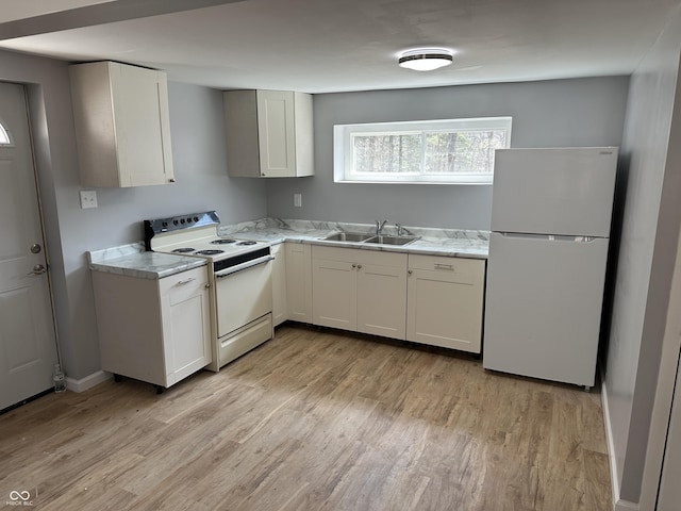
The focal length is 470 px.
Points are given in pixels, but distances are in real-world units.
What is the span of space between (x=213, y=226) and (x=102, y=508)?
2400mm

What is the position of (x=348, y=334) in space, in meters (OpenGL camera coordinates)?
(0.07, -0.70, -4.15)

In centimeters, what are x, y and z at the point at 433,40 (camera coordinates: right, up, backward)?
(46, 105, -229)

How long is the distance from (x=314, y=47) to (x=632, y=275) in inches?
78.0

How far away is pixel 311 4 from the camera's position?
1.71m

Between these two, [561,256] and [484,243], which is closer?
[561,256]

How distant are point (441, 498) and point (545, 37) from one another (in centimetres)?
221

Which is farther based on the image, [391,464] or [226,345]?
[226,345]

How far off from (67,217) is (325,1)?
7.24ft

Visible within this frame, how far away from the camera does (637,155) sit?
2.54 m

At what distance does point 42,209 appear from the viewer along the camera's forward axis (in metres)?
2.96

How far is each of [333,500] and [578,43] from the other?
8.19 feet

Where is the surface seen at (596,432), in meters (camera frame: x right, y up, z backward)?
(1.46, -1.01, -2.66)

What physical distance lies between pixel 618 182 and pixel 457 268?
4.00ft

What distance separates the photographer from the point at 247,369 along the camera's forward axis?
3.48 metres

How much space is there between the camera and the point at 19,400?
116 inches

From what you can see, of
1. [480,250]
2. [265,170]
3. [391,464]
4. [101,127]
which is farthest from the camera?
[265,170]

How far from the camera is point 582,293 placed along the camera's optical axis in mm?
2996

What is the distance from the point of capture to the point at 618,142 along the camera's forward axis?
133 inches

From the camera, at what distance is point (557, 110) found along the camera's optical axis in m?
3.50

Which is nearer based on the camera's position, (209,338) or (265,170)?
(209,338)

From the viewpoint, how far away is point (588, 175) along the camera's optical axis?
2865 mm

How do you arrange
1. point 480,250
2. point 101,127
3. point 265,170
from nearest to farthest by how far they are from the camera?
point 101,127
point 480,250
point 265,170
